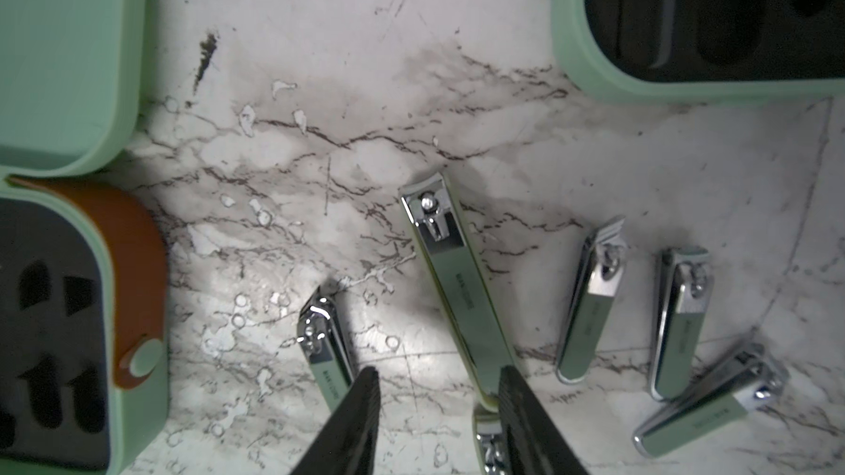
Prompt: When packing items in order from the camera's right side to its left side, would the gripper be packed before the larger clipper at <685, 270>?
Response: no

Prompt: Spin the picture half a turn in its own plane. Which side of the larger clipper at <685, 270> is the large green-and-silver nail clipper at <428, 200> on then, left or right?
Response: right

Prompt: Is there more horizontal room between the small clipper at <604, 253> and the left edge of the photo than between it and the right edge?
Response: yes

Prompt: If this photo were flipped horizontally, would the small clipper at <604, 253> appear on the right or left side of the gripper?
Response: left

